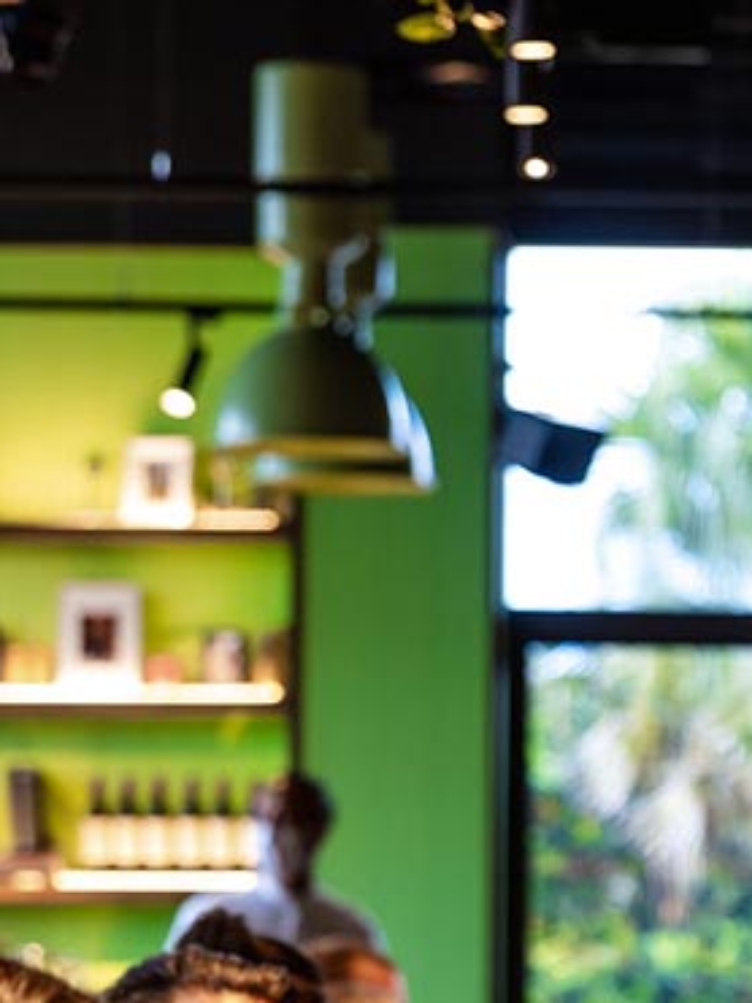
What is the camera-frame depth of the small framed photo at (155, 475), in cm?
1137.5
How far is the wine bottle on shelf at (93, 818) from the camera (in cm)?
1128.9
